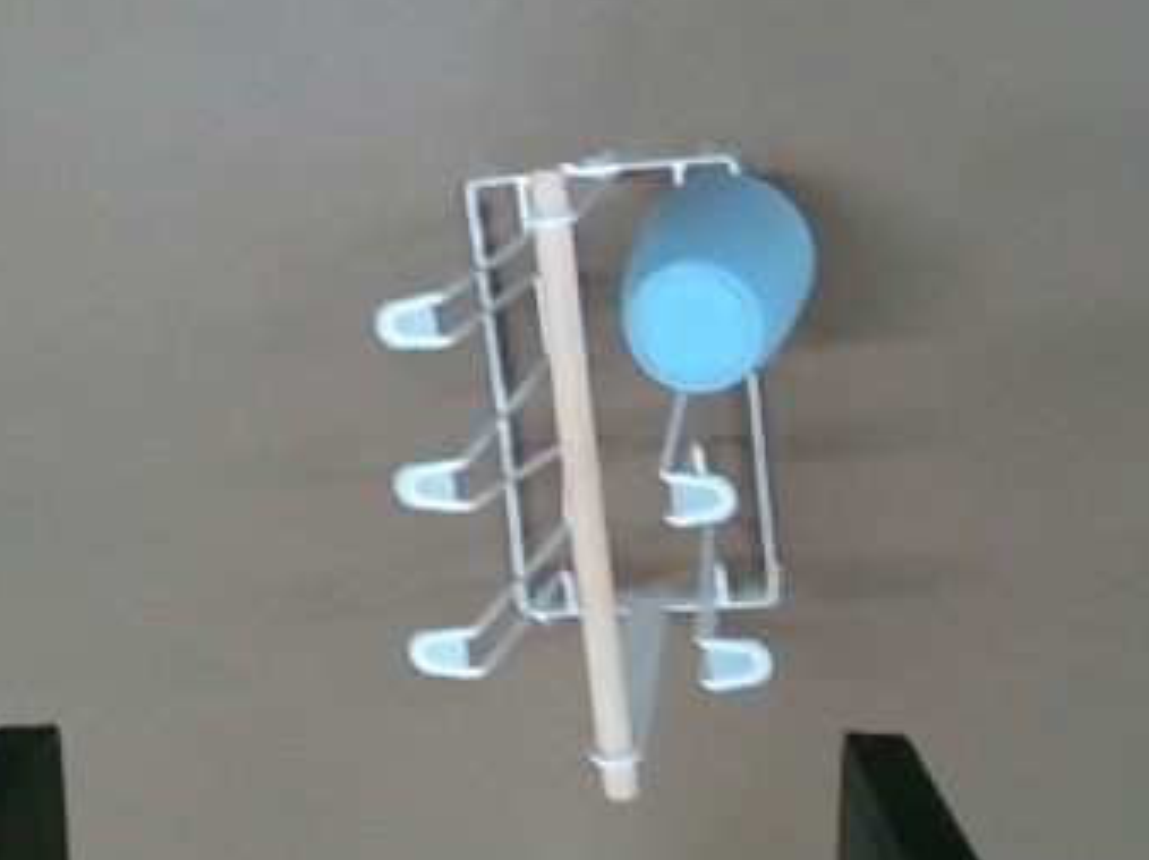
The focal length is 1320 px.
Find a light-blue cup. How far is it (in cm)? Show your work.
Pixel: (722, 263)
Edges: (638, 245), (793, 322)
Size in pixels = √((793 - 638)² + (322 - 245)²) = 173 px
Real size ≈ 6.7 cm
Depth = focal length × real size / size in pixels = 1320 × 6.7 / 173 = 51.1 cm
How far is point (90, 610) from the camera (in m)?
0.75
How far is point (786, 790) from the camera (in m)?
0.70
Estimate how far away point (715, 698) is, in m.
0.69
